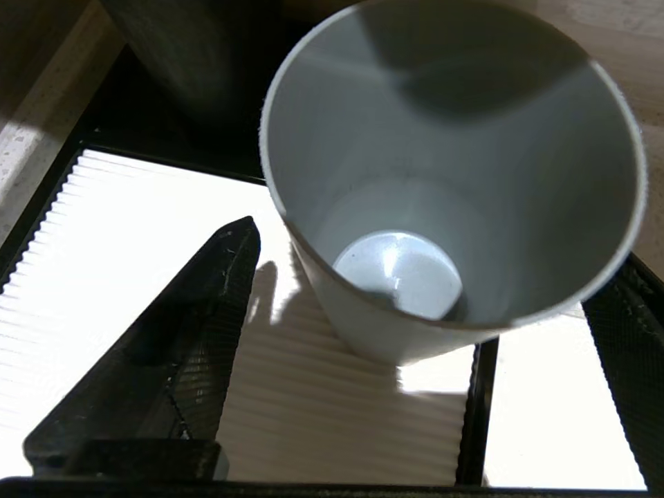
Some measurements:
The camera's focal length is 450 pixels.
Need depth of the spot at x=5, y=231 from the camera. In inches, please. 9.6
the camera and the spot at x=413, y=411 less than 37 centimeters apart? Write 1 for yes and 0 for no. 1
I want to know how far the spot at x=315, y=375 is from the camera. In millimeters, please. 176
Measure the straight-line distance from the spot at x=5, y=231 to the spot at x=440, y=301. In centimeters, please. 22.0
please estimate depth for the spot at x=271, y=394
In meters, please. 0.174
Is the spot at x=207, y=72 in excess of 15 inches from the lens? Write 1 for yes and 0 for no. 0
